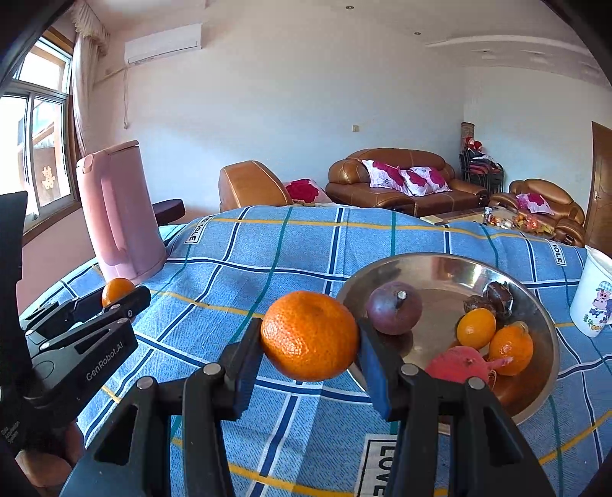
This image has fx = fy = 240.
Operator: If the pebbled orange seen at x=309, y=333 and the purple fruit seen at x=394, y=306 were slid sideways until both sat on one line of sight from the camera, which would block the view of the other, the purple fruit seen at x=394, y=306 or the pebbled orange seen at x=309, y=333?
Robot: the pebbled orange
Operator: Is `depth(the pebbled orange seen at x=309, y=333) - depth(the purple fruit seen at x=394, y=306)` positive or negative?
Robot: negative
